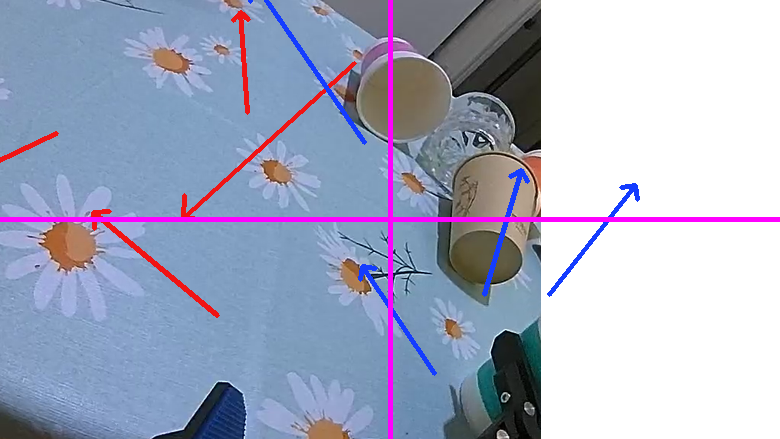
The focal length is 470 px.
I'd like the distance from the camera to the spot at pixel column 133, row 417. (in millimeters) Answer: 151mm
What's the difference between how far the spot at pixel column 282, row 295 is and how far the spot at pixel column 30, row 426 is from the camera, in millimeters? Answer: 86mm
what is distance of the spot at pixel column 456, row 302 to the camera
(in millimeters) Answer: 287mm
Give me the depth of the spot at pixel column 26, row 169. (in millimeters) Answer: 190mm
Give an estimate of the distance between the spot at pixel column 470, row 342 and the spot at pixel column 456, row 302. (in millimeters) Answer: 29mm
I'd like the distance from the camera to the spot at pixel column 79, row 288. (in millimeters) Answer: 172mm
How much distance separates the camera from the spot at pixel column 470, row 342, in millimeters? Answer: 269mm
